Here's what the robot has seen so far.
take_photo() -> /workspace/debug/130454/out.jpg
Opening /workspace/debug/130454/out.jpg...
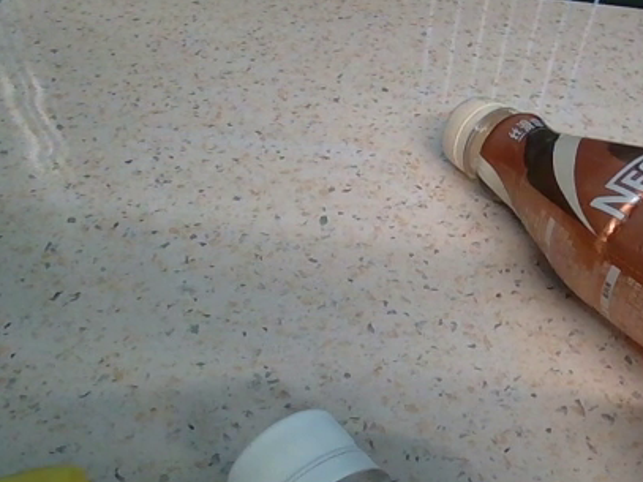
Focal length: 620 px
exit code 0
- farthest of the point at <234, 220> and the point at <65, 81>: The point at <65, 81>.
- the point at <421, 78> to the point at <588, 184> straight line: 0.158m.
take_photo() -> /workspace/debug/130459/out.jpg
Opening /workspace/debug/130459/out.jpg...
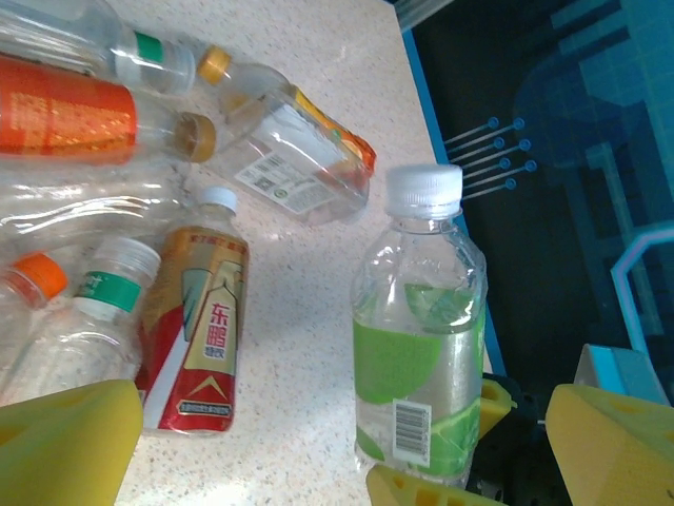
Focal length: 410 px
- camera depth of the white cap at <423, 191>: 0.166m.
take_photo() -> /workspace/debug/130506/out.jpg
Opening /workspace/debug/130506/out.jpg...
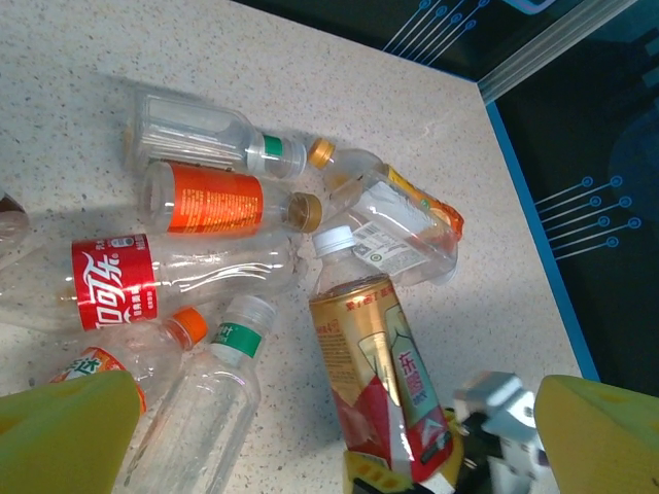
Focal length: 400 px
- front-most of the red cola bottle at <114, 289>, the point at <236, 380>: The red cola bottle at <114, 289>.
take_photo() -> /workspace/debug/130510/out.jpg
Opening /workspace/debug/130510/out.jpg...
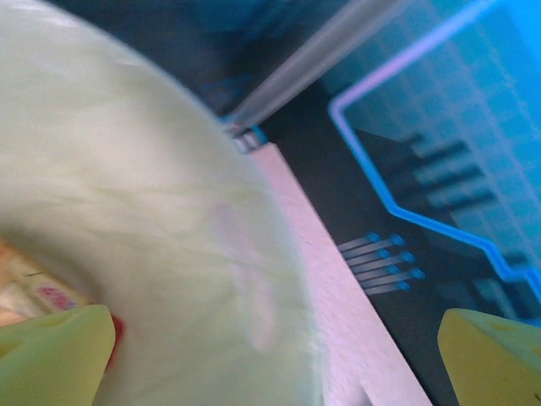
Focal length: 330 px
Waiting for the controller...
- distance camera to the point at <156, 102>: 0.166m.
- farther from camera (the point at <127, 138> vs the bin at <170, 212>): The bin at <170, 212>.
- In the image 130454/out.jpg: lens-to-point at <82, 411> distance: 0.191m.
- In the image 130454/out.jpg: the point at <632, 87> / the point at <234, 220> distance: 0.232m.
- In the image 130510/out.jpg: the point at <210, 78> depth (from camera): 0.387m.
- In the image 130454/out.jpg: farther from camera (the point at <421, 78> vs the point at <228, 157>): The point at <421, 78>.
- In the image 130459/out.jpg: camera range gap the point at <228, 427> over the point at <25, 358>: 0.052m.
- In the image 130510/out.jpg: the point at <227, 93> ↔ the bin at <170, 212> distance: 0.319m.
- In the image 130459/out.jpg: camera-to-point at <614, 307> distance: 0.628m.
